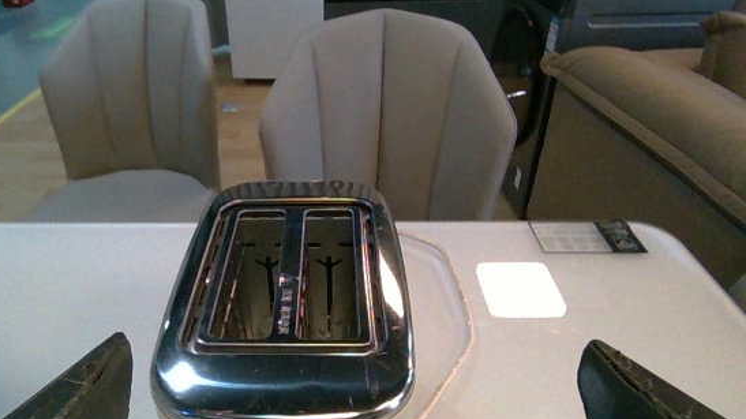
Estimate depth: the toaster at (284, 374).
29.0 cm.
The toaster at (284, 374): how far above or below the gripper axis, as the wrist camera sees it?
14.0 cm down.
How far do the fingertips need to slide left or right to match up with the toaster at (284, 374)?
2.2 cm left.
